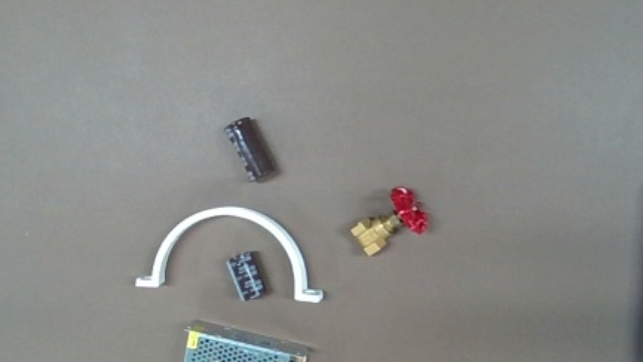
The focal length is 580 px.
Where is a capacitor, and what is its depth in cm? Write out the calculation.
Location: (251, 149)
Edge pixels: (236, 120), (266, 179)
Size in pixels = sqrt((266 - 236)^2 + (179 - 120)^2) = 66 px
Real size: about 6.7 cm
Depth = focal length * real size / size in pixels = 580 * 6.7 / 66 = 58.9 cm
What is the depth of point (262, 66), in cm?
59.3
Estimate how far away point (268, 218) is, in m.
0.597
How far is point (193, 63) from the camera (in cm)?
59.9
